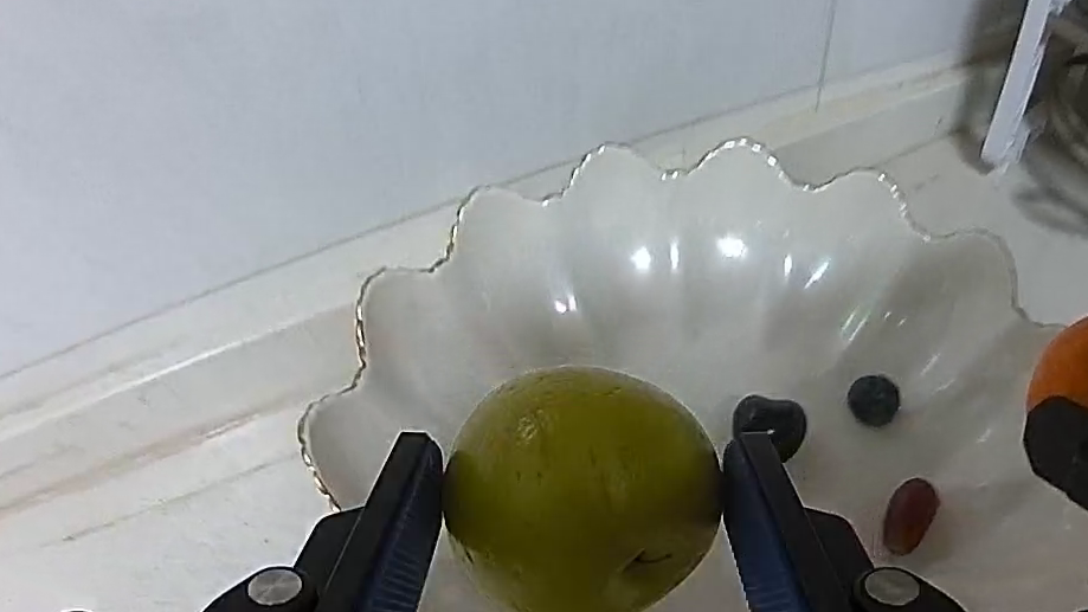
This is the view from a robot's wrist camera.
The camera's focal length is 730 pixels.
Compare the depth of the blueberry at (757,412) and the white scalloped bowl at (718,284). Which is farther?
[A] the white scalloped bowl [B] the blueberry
A
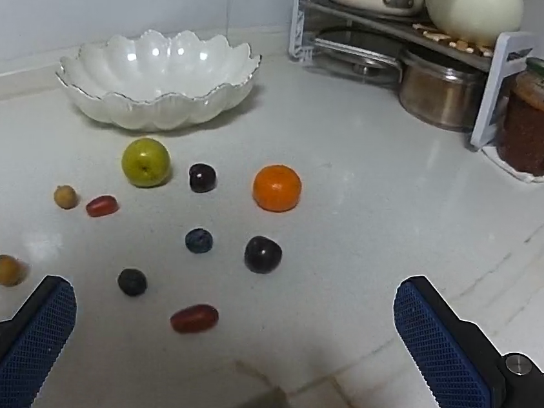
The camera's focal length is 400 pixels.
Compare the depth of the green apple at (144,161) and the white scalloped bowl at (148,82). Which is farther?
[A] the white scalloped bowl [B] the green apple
A
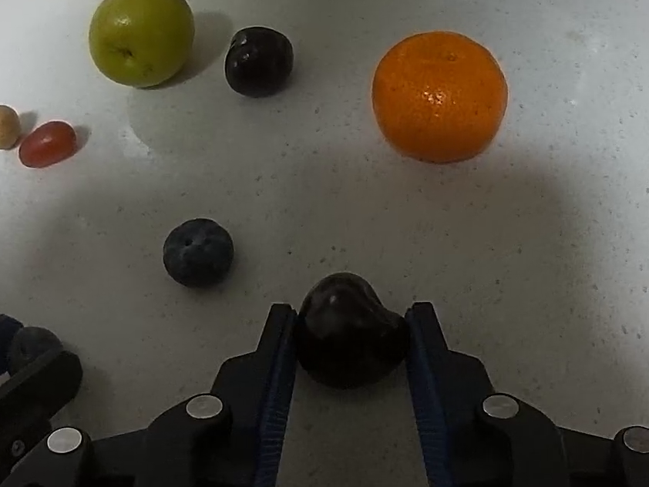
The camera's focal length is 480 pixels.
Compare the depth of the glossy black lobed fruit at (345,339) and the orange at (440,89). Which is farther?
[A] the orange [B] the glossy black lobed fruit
A
